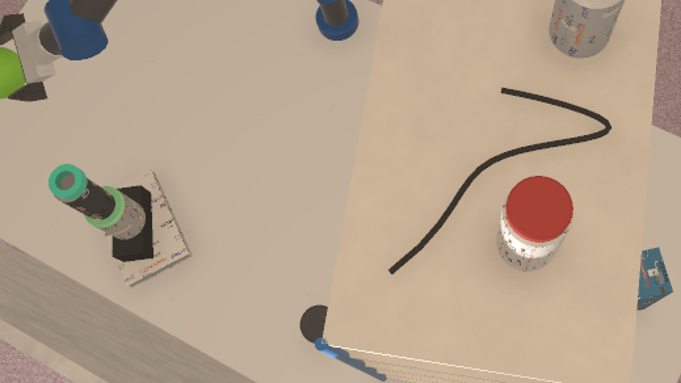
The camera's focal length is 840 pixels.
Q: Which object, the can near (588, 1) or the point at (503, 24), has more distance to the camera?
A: the point at (503, 24)
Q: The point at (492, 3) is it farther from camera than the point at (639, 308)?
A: no
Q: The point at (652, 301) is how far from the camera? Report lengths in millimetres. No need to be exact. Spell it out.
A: one thousand three hundred seventy-four millimetres
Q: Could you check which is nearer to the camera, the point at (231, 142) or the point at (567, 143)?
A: the point at (567, 143)
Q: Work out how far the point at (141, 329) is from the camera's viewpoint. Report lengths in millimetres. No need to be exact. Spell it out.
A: one thousand nine hundred forty-two millimetres
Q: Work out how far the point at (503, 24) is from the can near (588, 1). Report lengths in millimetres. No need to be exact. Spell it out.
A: one hundred forty-seven millimetres
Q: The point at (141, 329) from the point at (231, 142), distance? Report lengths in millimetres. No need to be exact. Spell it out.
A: five hundred thirty-three millimetres
